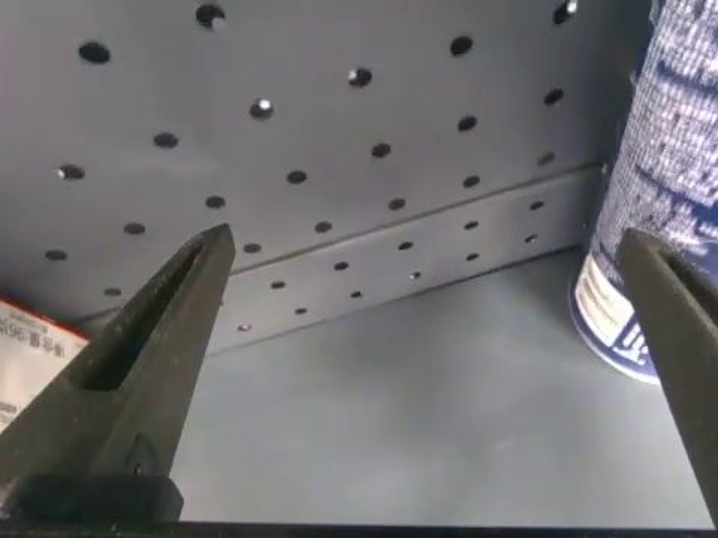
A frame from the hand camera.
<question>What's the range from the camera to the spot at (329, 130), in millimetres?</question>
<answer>~127 millimetres</answer>
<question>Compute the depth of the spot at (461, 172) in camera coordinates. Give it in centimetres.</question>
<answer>~15.1 centimetres</answer>
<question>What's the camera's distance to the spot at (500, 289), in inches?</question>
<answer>~8.0 inches</answer>
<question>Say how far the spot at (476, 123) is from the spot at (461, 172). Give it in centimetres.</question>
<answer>~1.9 centimetres</answer>
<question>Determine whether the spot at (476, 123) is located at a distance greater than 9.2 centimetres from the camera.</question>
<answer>yes</answer>
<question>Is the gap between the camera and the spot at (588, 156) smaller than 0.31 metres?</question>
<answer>yes</answer>
